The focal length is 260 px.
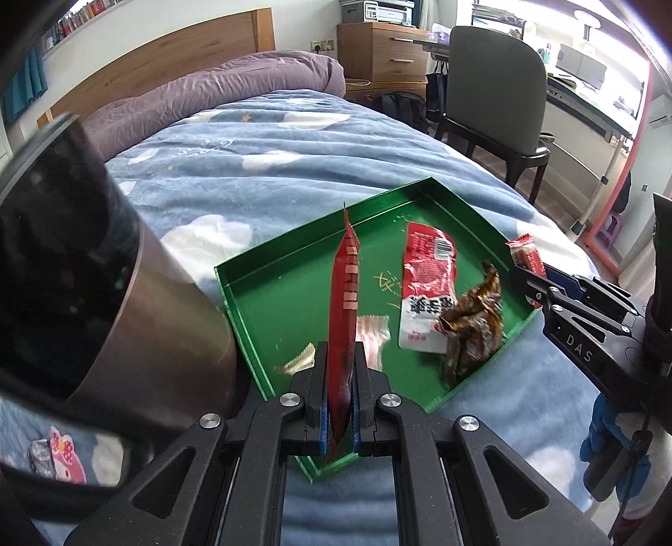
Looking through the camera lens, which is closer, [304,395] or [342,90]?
[304,395]

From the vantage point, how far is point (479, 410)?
178 mm

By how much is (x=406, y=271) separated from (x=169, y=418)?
0.247 metres

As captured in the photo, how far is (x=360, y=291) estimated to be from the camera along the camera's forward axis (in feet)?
0.845

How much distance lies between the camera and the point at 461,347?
0.188m

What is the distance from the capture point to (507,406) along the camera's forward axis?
174 millimetres

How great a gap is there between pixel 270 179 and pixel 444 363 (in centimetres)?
34.3

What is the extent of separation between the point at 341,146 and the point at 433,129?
1.196 m

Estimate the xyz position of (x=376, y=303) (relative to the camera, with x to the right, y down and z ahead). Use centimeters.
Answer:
(3.8, 2.0, 24.8)

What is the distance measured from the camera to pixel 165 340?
0.362 ft

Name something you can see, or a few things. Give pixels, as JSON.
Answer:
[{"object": "red snack packet", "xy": [345, 319]}]

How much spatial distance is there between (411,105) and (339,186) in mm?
1283

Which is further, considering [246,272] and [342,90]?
[342,90]

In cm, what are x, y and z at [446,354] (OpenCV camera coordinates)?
(9.8, 6.4, 21.2)

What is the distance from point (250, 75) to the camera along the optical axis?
0.715m

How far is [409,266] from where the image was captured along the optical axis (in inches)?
10.32

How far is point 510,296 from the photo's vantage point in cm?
24.4

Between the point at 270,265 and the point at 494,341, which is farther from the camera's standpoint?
the point at 270,265
